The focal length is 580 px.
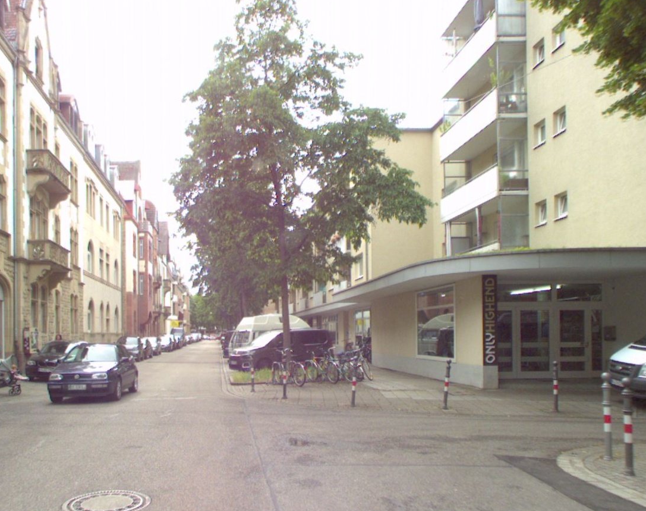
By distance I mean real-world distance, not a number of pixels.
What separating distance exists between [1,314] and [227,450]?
17488 mm

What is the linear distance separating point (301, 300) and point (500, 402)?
41.9 metres

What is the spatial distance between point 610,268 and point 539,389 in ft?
11.4

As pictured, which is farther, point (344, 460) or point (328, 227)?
point (328, 227)

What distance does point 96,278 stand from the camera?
1423 inches

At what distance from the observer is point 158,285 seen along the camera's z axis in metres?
70.5

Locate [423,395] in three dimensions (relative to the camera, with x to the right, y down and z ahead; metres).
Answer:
(2.30, 3.33, 14.10)

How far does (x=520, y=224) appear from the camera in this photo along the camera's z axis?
2264 cm

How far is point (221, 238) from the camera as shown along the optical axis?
2352 centimetres

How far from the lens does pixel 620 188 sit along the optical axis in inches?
713

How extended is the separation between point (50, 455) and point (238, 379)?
1141cm

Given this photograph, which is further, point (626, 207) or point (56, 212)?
point (56, 212)

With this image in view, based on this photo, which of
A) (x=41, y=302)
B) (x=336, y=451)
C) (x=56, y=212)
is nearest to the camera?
(x=336, y=451)

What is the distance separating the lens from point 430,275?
661 inches

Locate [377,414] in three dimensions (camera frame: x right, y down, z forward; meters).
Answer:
(0.94, 2.96, 10.83)

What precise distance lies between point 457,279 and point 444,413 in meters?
6.83

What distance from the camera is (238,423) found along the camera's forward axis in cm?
916

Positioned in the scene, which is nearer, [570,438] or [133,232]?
[570,438]

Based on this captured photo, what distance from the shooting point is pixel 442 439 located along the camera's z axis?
8.14 meters

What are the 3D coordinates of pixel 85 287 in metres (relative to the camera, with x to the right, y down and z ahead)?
(-14.34, 1.81, 32.74)

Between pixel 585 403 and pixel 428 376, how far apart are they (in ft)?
19.6

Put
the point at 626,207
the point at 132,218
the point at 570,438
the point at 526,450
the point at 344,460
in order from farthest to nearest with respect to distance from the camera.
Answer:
the point at 132,218, the point at 626,207, the point at 570,438, the point at 526,450, the point at 344,460

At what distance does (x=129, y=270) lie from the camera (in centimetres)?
5160
